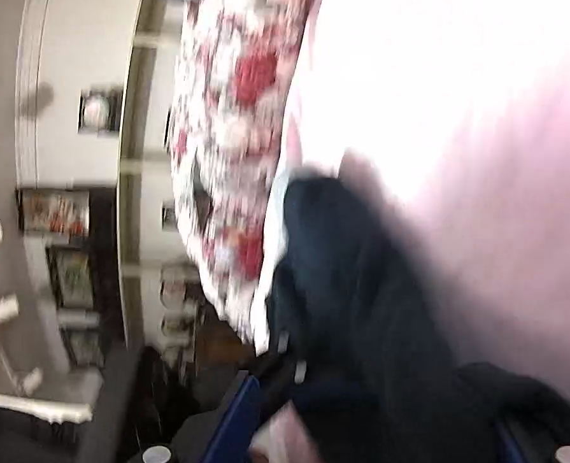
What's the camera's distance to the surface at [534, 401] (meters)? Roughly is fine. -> ~0.09 m
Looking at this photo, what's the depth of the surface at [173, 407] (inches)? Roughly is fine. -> ~7 in
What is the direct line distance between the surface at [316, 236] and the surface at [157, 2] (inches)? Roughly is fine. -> ~102 in
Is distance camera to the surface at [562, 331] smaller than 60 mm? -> no
